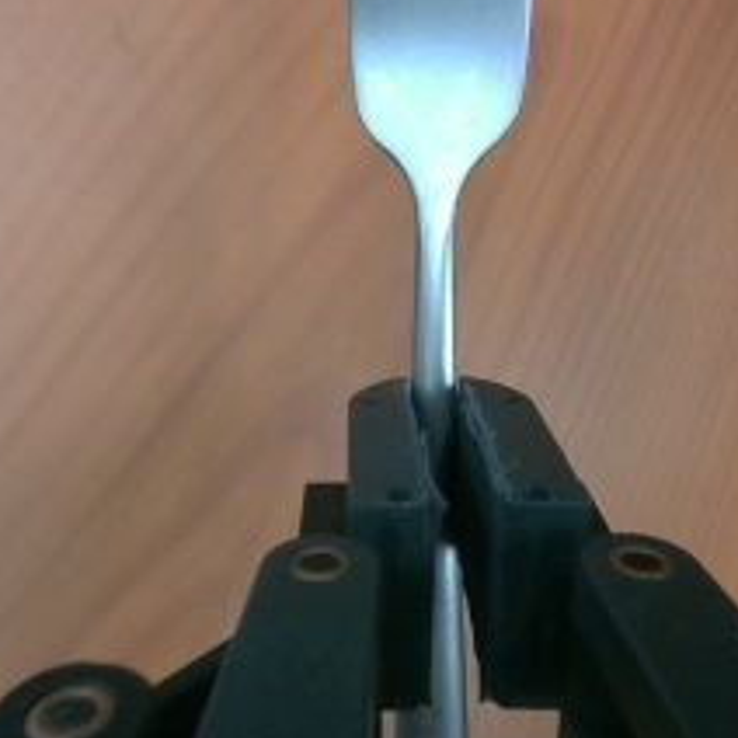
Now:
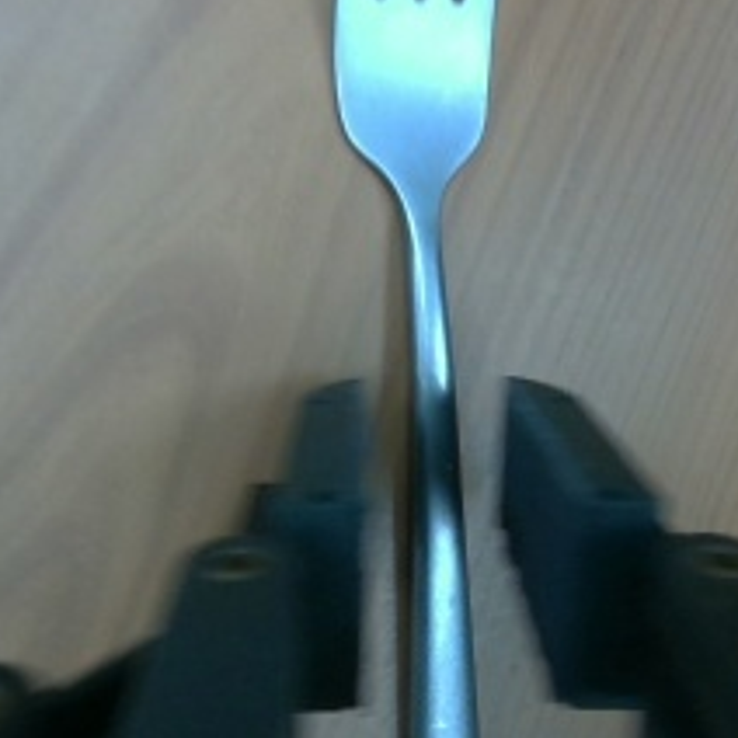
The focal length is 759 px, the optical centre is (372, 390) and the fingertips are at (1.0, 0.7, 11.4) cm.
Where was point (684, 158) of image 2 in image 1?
[658, 333]
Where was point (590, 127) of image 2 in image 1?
[593, 308]
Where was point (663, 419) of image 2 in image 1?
[647, 522]
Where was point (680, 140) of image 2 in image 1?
[656, 320]
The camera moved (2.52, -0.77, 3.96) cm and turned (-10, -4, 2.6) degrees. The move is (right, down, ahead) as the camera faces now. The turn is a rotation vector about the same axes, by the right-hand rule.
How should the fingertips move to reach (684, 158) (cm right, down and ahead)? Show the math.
In image 1: (658, 333)
Lens distortion: small
With the camera's turn undone = (658, 333) rotated by (10, 4, -2.6) degrees = (724, 178)
Disparity in x = 724 - 684 = 40 px
Pixels from centre = 724 - 372 = 352 px
Depth = (focal length · move right - pixels from centre · move ahead) / disparity = (759 · 2.52 - 352 · 3.96) / 40 = (1912.68 - 1393.92) / 40 = 518.76 / 40 = 13.0 cm
Right of the camera = (x - centre x) · depth / focal length = (684 - 372) · 13.0 / 759 = 5.3 cm
Down from the camera = (y - centre y) · depth / focal length = (158 - 390) · 13.0 / 759 = -4.0 cm
Offset = (right, down, depth) - fingertips = (5.3, -4.0, 13.0) - (1.0, 0.7, 11.4) = (4.3, -4.7, 1.6) cm
Would the fingertips close on that exact spot? no
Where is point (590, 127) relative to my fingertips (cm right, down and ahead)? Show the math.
In image 1: (593, 308)
Lens distortion: small
With the camera's turn undone = (593, 308) rotated by (10, 4, -2.6) degrees = (654, 154)
Disparity in x = 654 - 590 = 64 px
Pixels from centre = 654 - 372 = 282 px
Depth = (focal length · move right - pixels from centre · move ahead) / disparity = (759 · 2.52 - 282 · 3.96) / 64 = (1912.68 - 1116.72) / 64 = 795.96 / 64 = 12.4 cm
Right of the camera = (x - centre x) · depth / focal length = (590 - 372) · 12.4 / 759 = 3.6 cm
Down from the camera = (y - centre y) · depth / focal length = (127 - 390) · 12.4 / 759 = -4.3 cm
Offset = (right, down, depth) - fingertips = (3.6, -4.3, 12.4) - (1.0, 0.7, 11.4) = (2.6, -5.0, 1.0) cm
Would the fingertips close on that exact spot? no
